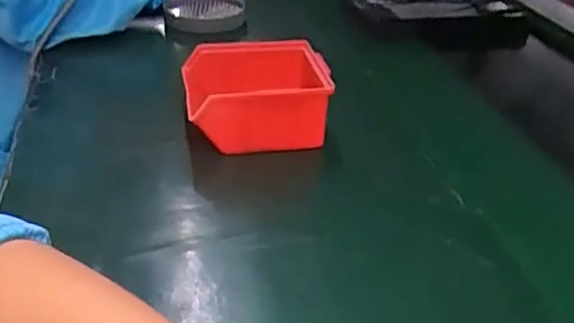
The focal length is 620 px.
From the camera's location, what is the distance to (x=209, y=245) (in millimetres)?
469

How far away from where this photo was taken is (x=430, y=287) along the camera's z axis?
19.76 inches

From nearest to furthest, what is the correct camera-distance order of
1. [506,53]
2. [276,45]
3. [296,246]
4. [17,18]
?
1. [296,246]
2. [276,45]
3. [17,18]
4. [506,53]

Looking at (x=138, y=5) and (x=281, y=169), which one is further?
(x=138, y=5)

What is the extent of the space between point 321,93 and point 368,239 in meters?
0.144

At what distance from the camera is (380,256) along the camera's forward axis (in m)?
0.481

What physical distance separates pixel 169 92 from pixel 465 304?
0.400 m

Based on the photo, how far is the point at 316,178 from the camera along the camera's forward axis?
59.7 cm

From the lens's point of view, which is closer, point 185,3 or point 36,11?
point 36,11

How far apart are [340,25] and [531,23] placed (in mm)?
272

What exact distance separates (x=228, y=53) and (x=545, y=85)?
51.2 cm

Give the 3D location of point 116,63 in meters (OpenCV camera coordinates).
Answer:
(-0.205, -0.117, 0.745)

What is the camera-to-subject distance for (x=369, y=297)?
0.506 m

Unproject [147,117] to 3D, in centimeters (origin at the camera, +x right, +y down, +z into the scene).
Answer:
(-15.8, -4.9, 70.1)

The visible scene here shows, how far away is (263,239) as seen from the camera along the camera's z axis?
0.473m

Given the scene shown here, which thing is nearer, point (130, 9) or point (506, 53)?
point (130, 9)

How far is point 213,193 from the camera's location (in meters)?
0.618

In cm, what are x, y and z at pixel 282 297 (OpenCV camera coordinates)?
(-0.4, 11.0, 49.9)

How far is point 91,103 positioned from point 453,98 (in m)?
0.499

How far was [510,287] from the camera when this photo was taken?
494 millimetres

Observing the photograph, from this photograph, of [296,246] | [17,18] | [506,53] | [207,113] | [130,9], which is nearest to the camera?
[296,246]

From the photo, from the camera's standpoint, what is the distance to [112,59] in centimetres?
74.4

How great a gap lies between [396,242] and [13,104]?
551 millimetres
